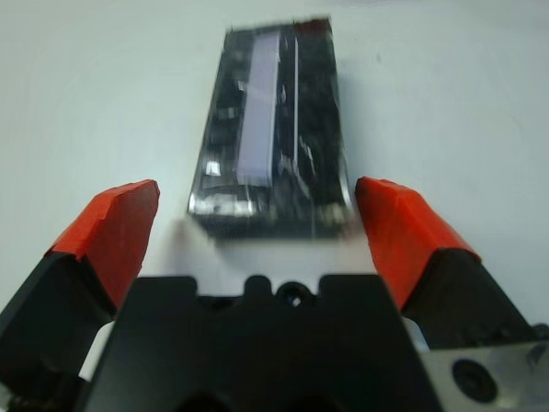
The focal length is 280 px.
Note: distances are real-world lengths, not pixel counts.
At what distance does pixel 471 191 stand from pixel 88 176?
0.618 feet

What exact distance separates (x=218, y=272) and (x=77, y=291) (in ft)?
0.173

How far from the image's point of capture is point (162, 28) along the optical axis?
0.688 ft

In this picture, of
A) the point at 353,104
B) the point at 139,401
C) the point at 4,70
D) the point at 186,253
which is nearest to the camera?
the point at 139,401

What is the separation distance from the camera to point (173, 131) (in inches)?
6.20

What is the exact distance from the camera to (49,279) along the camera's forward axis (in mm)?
63

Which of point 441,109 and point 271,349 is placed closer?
point 271,349

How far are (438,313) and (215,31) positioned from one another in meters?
0.216

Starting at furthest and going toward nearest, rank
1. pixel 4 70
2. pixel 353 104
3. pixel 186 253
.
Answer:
pixel 4 70
pixel 353 104
pixel 186 253

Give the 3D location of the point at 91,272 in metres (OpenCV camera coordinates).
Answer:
(-0.050, 0.018, 0.073)

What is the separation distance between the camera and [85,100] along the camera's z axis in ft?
0.582

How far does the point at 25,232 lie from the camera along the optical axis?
0.432 ft

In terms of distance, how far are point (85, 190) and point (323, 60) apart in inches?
5.42

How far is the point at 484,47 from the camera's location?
0.166 meters

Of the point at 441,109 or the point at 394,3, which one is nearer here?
the point at 441,109

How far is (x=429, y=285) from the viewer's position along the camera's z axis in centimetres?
8.0

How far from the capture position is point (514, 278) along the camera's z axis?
106 millimetres

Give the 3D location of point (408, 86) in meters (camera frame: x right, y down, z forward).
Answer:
(0.073, -0.065, 0.158)

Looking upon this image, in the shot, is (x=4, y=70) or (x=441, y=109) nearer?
(x=441, y=109)

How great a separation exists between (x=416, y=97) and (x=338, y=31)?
0.073 m

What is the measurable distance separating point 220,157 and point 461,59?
150 millimetres

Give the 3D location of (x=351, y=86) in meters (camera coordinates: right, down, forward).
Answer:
(0.044, -0.068, 0.163)

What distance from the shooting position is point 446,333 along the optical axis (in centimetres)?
7.4
